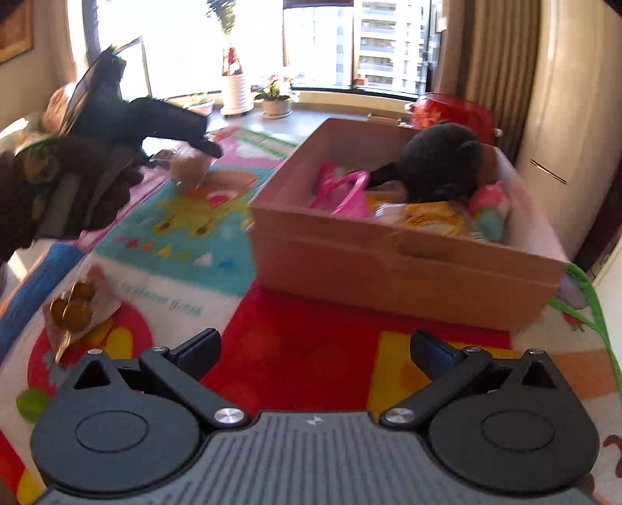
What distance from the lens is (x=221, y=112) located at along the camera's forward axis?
2675 mm

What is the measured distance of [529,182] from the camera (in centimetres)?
69.1

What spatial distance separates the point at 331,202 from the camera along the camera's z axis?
260mm

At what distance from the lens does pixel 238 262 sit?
21.6cm

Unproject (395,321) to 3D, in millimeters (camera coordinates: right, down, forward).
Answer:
(49, 35, 174)

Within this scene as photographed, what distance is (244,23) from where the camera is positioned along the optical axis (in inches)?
91.96

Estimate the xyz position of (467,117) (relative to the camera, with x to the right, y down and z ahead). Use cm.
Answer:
(42.6, -41.8, 66.9)

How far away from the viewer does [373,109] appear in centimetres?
254.0

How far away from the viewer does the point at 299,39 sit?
8.244ft

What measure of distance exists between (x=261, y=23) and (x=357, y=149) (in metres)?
3.414

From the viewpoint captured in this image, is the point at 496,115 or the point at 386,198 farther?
the point at 496,115

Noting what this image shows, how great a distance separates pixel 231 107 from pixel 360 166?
2874 mm

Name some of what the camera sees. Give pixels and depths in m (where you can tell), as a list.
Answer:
- bun [188, 167]: 0.309 m
- yellow snack packet [431, 221]: 0.194 m
- black plush toy [439, 163]: 0.228 m
- pink bag [342, 190]
- cardboard box [388, 264]: 0.162 m
- pink-green plush [491, 209]: 0.207 m

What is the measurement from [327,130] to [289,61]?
10.710 feet

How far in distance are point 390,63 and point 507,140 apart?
2398 mm

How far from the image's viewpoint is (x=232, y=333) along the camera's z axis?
0.170 metres

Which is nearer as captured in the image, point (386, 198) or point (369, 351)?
point (369, 351)

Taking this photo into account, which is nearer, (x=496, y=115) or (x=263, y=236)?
(x=263, y=236)
